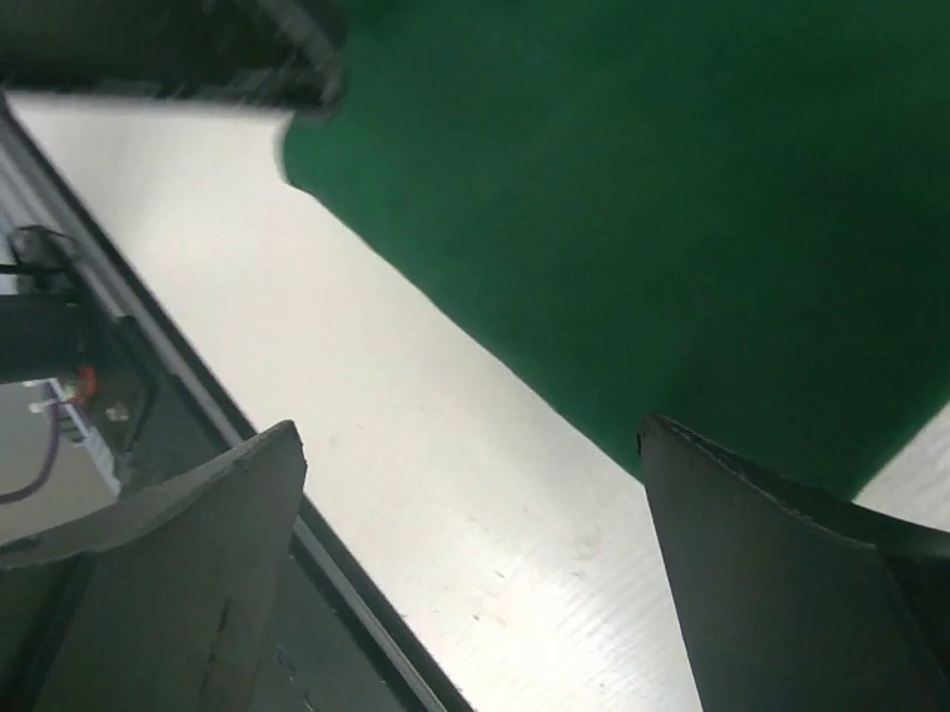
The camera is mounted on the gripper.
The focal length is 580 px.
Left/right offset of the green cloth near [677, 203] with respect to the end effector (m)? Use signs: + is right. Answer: 0.066
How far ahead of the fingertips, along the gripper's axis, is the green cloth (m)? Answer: 0.076
